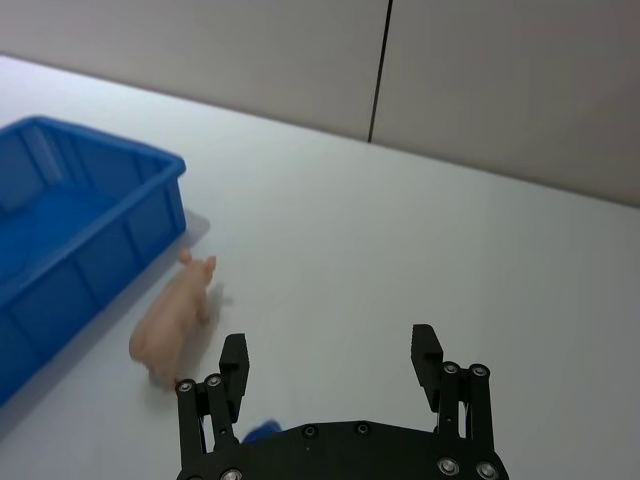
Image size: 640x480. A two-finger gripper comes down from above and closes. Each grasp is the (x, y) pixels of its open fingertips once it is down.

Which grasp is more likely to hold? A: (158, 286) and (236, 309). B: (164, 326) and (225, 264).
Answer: A

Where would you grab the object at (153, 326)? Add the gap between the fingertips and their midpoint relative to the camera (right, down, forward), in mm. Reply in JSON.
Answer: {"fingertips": [[141, 300], [230, 333]], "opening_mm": 73, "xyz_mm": [-94, 53, 276]}

